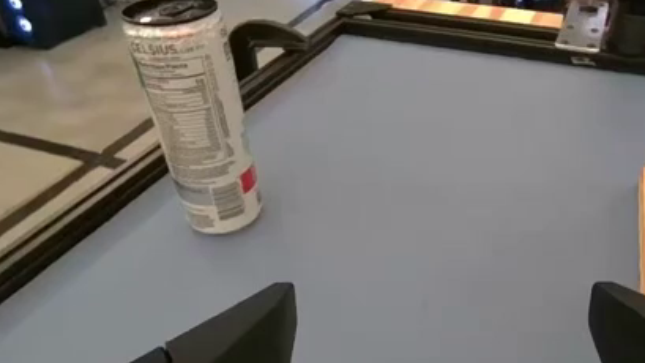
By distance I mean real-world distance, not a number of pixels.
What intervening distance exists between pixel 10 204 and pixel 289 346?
2.189 m

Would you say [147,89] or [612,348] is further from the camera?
[147,89]

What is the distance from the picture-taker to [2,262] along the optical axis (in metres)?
0.374

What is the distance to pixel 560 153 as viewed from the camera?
453 millimetres

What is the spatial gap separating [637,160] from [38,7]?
3520mm

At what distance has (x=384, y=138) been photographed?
50.2 cm

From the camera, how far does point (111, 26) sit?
3544 millimetres

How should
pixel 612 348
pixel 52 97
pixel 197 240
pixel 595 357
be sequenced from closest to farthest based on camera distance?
1. pixel 612 348
2. pixel 595 357
3. pixel 197 240
4. pixel 52 97

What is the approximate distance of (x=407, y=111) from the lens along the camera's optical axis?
541mm

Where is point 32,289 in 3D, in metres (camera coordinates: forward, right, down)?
(0.370, -0.194, 0.074)

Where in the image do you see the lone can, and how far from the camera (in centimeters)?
[194,108], 33.5 centimeters

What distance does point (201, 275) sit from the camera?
365 mm

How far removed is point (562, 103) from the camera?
53.3cm

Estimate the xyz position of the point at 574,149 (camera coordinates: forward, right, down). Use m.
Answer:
(0.459, 0.239, -0.031)

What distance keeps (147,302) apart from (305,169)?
0.178m

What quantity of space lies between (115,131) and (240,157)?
2.189 m

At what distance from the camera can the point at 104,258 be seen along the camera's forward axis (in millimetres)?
389

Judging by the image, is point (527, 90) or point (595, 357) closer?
point (595, 357)
